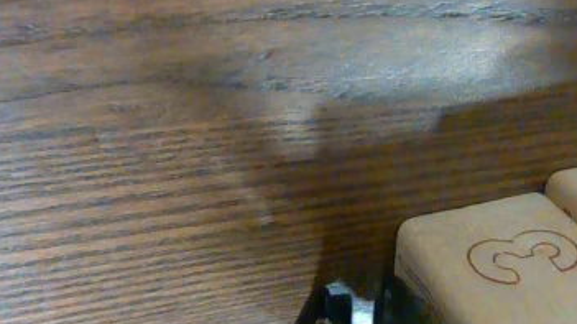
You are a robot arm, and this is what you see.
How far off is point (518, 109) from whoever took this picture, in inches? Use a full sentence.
Along the camera's viewing axis, point (518, 109) is 3.4 inches out.
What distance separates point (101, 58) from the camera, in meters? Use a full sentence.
The distance from the camera to point (101, 58) is 0.067 meters.
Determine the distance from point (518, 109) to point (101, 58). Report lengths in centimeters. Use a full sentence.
The segment joining point (518, 109) and point (101, 58) has a length of 6.4 centimeters.
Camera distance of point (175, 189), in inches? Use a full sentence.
The estimated depth of point (175, 189) from the camera is 3.1 inches.
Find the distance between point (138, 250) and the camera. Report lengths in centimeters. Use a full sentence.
Point (138, 250) is at a depth of 8.3 centimeters.
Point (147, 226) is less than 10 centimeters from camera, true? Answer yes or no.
Yes
